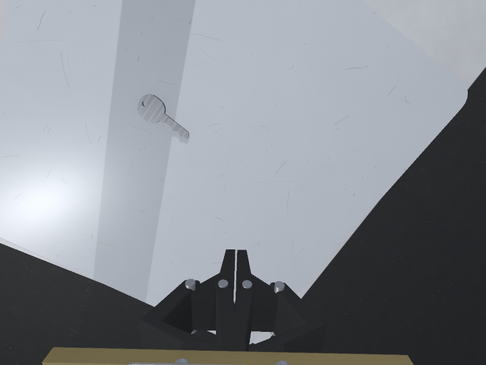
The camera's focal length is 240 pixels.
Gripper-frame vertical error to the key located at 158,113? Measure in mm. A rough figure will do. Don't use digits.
Eighty millimetres up.
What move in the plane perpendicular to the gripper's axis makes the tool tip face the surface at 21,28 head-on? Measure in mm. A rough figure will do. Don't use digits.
One hundred seventy-eight millimetres left and one hundred forty-seven millimetres up.
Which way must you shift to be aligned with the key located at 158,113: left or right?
Left.
